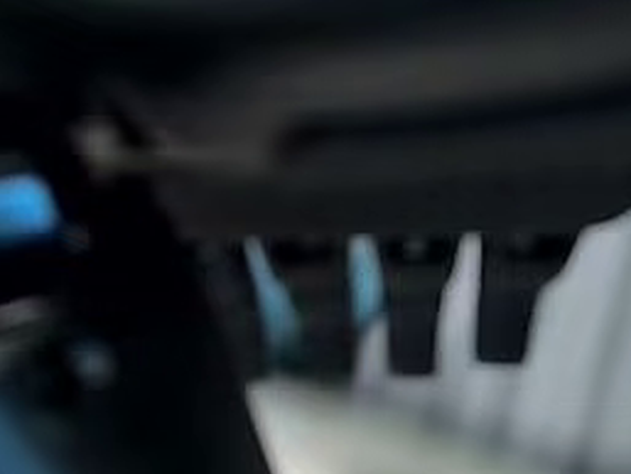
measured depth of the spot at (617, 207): 7.1cm
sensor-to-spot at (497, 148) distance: 6.1cm
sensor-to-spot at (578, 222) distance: 7.5cm
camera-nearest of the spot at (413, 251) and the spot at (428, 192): The spot at (428, 192)
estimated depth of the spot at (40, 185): 6.0cm
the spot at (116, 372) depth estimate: 5.5cm
